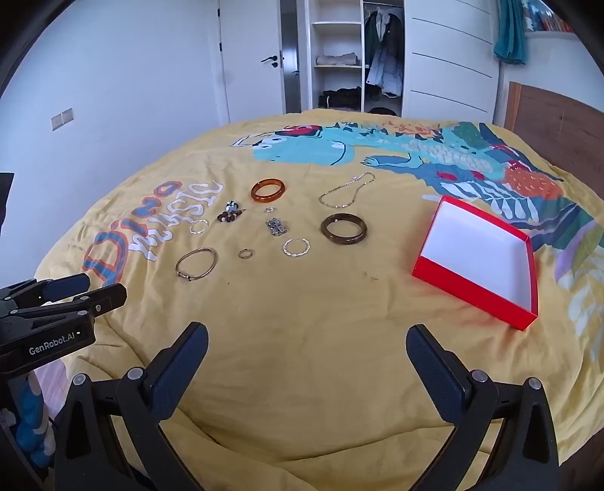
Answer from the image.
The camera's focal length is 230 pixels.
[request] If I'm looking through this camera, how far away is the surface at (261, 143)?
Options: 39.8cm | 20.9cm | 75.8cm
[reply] 75.8cm
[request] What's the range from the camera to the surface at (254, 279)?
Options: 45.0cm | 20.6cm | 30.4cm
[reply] 30.4cm
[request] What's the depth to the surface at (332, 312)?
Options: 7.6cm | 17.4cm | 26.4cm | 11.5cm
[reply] 26.4cm
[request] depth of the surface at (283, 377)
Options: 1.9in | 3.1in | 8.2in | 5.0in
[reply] 8.2in
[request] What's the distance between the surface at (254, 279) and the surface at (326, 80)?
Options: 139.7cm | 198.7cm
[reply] 198.7cm
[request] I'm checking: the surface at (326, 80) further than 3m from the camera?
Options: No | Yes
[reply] No
